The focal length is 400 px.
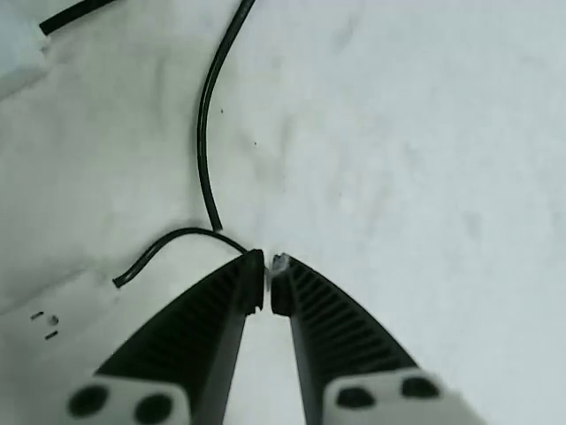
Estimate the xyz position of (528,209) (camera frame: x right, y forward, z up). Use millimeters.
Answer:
(124, 210, 2)

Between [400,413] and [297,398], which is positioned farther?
[297,398]

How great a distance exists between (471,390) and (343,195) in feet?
0.44

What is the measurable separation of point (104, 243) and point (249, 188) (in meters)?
0.08

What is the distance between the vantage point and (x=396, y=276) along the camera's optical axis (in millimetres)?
214

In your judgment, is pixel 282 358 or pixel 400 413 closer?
pixel 400 413

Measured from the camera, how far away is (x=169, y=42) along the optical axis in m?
0.19

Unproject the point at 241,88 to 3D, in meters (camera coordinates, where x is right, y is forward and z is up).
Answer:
(-0.024, 0.196, 0.061)

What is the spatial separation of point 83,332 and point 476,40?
0.25m

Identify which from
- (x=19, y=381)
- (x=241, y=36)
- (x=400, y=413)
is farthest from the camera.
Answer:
(x=19, y=381)

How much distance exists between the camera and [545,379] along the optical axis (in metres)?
0.23

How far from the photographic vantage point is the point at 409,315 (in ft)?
0.71

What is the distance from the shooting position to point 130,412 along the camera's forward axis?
0.233 ft

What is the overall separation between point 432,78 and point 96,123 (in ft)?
0.55

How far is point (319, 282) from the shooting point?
0.393 ft

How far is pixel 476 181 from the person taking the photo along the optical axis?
20.7 centimetres

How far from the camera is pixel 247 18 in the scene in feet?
0.62
